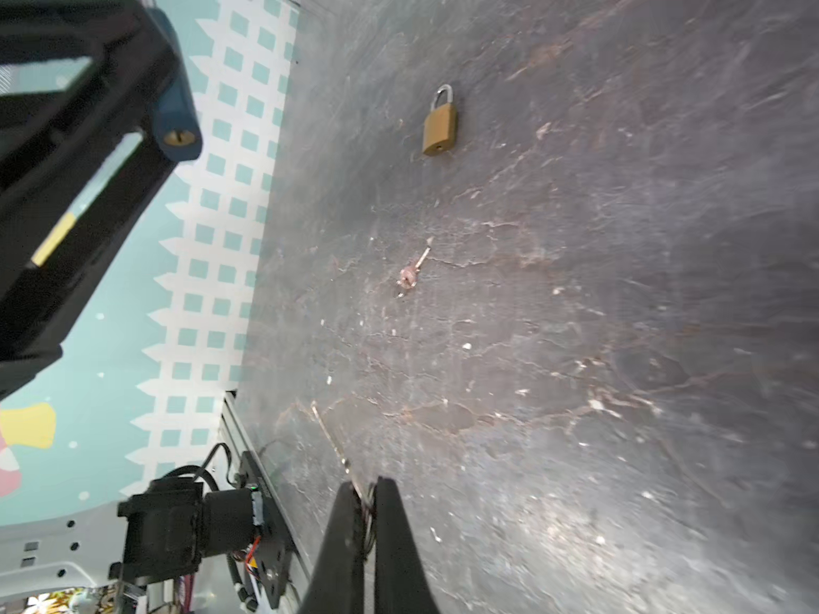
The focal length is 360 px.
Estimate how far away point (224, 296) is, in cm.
68.2
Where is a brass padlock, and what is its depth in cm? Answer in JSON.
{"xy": [439, 124], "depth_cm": 23.7}
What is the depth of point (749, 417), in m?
0.108
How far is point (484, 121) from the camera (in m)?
0.216
